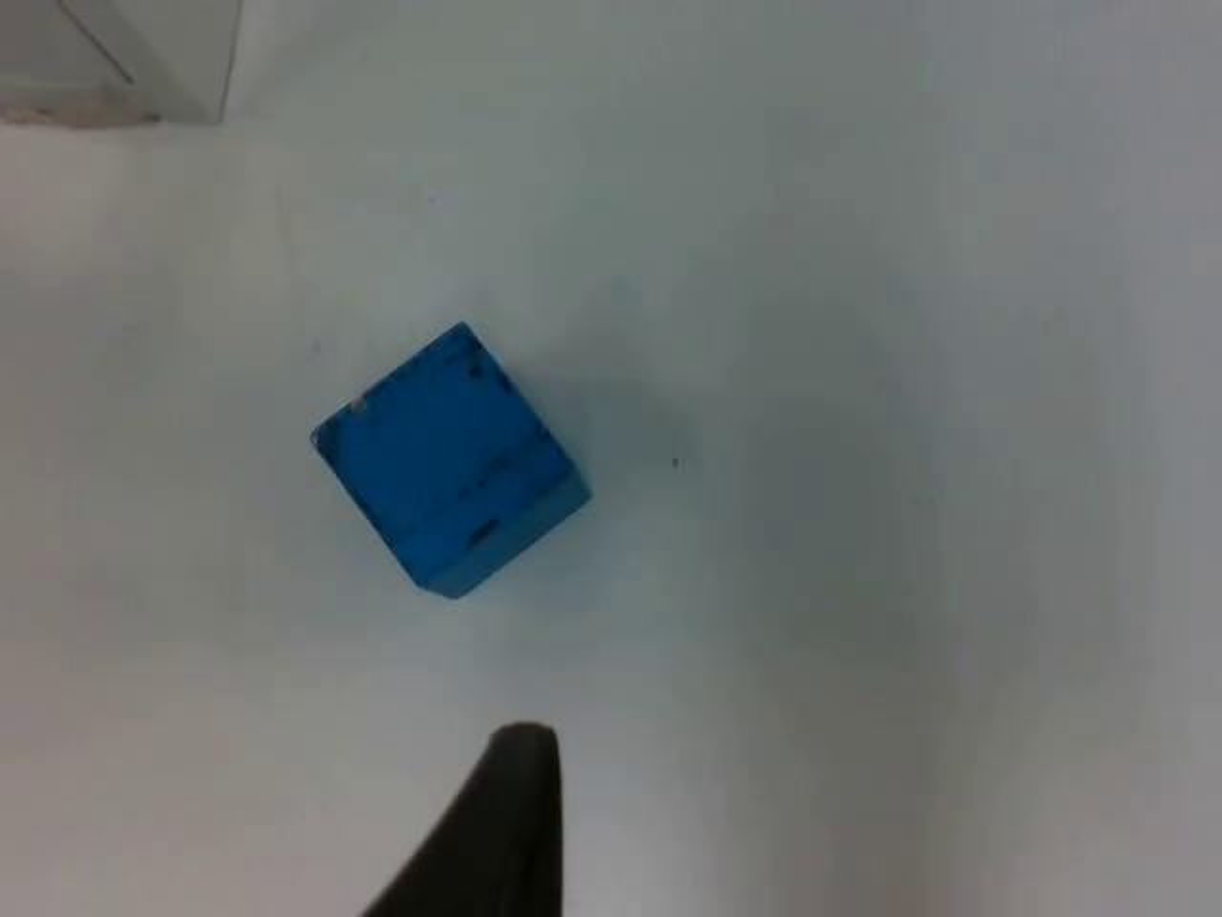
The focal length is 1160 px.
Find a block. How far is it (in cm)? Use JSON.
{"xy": [449, 459], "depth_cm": 28.8}
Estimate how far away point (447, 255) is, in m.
0.350
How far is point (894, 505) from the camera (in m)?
0.327
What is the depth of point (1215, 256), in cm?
33.4
